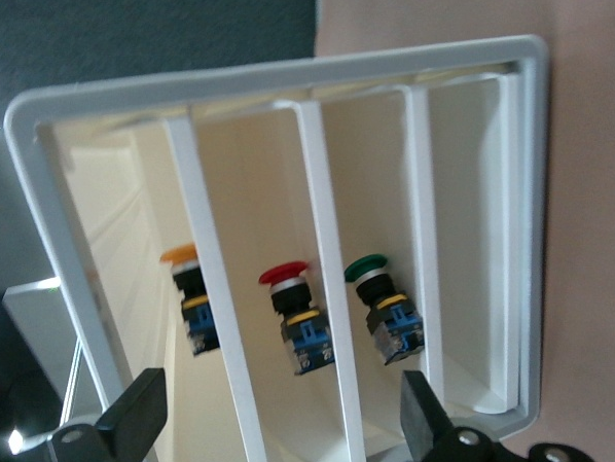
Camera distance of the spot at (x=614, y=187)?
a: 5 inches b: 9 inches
b: 9 inches

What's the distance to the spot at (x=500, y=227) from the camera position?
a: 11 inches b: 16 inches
a: 11 inches

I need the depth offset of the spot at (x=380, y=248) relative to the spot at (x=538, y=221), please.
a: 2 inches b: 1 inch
a: 2 inches

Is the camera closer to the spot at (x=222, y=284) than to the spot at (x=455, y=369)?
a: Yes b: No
a: Yes

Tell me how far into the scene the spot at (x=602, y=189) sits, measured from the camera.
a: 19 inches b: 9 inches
b: 9 inches

